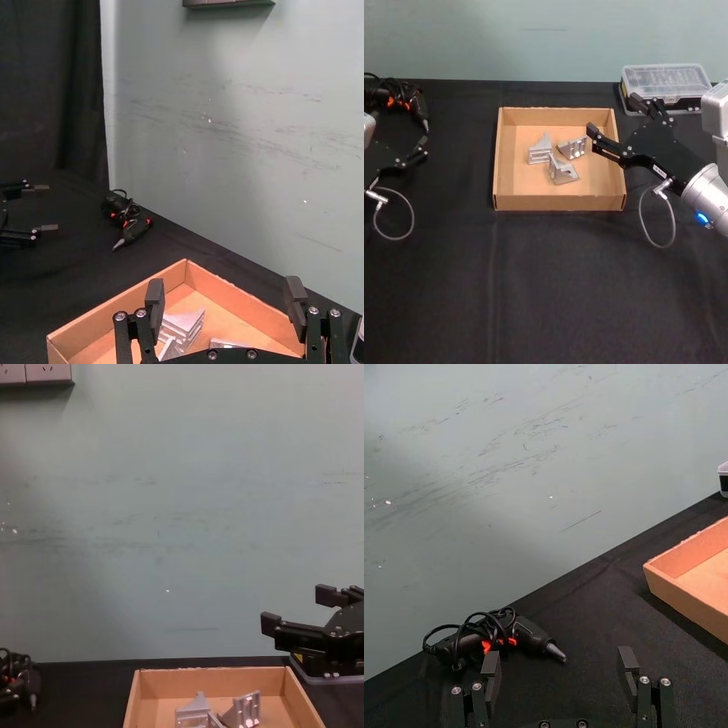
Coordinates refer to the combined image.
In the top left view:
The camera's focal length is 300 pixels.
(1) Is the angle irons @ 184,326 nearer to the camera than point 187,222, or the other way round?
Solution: angle irons @ 184,326
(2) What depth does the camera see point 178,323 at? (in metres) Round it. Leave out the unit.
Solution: 0.32
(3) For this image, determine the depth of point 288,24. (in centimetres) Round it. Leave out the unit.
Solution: 65
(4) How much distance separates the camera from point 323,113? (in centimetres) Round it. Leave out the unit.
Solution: 63
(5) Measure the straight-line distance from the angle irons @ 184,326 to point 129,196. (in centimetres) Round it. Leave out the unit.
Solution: 88
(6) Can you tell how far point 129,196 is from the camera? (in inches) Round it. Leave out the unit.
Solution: 46
